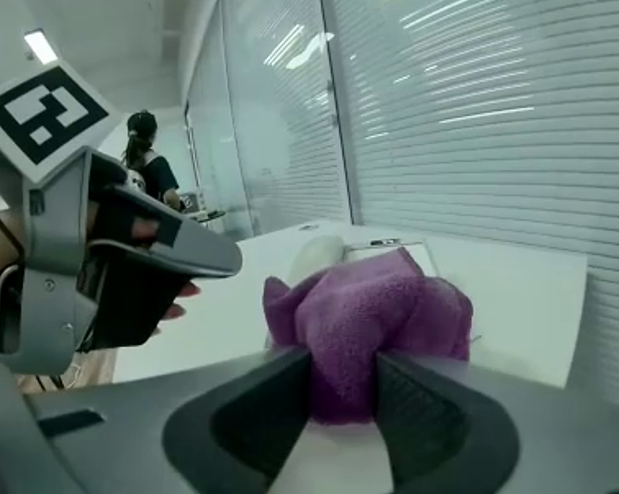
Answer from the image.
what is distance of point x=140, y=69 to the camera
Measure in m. 3.184 m.
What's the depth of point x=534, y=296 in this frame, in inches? 9.6 in.
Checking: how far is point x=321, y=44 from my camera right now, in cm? 60.4 cm.
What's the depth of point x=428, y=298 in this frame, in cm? 10.0 cm.
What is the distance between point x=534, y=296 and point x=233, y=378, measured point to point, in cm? 35.5 cm.
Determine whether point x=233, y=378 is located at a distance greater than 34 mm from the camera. Yes.
